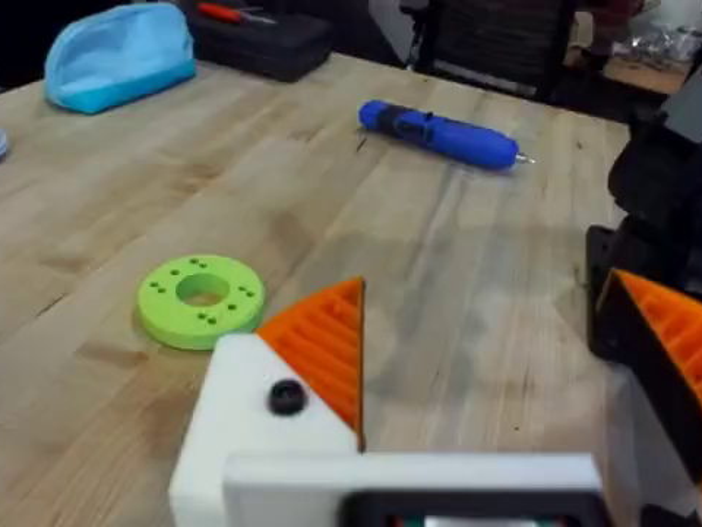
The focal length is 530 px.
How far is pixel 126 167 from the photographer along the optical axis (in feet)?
1.80

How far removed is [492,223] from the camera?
1.838ft

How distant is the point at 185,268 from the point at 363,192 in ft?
0.77

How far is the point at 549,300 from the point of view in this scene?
466mm

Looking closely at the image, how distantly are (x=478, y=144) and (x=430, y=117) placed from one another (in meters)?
0.07

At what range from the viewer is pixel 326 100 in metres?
0.77

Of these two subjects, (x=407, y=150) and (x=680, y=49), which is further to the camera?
(x=680, y=49)

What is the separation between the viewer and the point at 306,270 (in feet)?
1.49

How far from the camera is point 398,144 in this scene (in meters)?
0.68

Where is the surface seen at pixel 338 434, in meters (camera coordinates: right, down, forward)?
(-0.003, 0.046, 0.144)

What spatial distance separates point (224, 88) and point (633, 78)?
1.26 m

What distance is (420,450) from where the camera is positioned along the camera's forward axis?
1.072 ft

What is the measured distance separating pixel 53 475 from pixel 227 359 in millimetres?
185

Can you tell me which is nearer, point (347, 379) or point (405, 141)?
point (347, 379)

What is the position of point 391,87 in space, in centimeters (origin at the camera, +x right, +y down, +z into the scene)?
(6.5, -28.2, 85.5)

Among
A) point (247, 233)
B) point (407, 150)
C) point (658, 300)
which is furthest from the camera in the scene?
point (407, 150)

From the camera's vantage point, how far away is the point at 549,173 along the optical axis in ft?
2.22

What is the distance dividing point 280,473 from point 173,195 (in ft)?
1.44

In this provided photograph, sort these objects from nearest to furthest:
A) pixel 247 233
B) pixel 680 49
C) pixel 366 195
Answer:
pixel 247 233, pixel 366 195, pixel 680 49

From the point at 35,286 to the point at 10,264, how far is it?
36mm

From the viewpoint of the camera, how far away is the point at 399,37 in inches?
81.62

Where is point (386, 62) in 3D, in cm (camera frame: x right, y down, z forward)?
(14.0, -78.5, 208.7)

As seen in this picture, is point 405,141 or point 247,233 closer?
point 247,233
